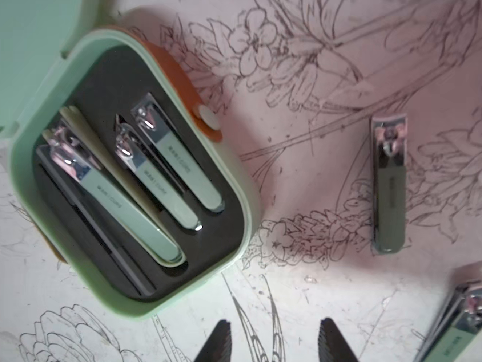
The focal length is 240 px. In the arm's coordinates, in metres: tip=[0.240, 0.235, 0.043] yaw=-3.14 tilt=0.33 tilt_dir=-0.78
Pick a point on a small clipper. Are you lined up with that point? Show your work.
Small clipper: pixel (465, 315)
Going straight down, the gripper lands at: (292, 282)
Offset right in the image ≈ 0.075 m
Offset up in the image ≈ 0.002 m
Image right, in the arm's axes = (cos(yaw), sin(yaw)) = (cos(-3.14), sin(-3.14)) = (-1.000, -0.002)
Image up, in the arm's axes = (-sin(yaw), cos(yaw)) = (0.002, -1.000)
Move = offset right * image right + offset up * image up = 0.075 * (-1.000, -0.002) + 0.002 * (0.002, -1.000) = (-0.075, -0.002) m
New position = tip + move = (0.240, 0.235) + (-0.075, -0.002) = (0.165, 0.233) m
Distance to move = sqrt((-0.075)^2 + (-0.002)^2) = 0.075 m
Lined up (within 0.02 m)? 0.075 >= 0.02, so no
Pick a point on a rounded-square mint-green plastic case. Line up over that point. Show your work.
Rounded-square mint-green plastic case: pixel (17, 43)
Going straight down, the gripper lands at: (292, 282)
Offset right in the image ≈ -0.144 m
Offset up in the image ≈ 0.111 m
Image right, in the arm's axes = (cos(yaw), sin(yaw)) = (cos(-3.14), sin(-3.14)) = (-1.000, -0.002)
Image up, in the arm's axes = (-sin(yaw), cos(yaw)) = (0.002, -1.000)
Move = offset right * image right + offset up * image up = -0.144 * (-1.000, -0.002) + 0.111 * (0.002, -1.000) = (0.144, -0.111) m
New position = tip + move = (0.240, 0.235) + (0.144, -0.111) = (0.384, 0.124) m
Distance to move = sqrt(0.144^2 + (-0.111)^2) = 0.182 m
Lined up to begin with (within 0.02 m)? 0.182 >= 0.02, so no
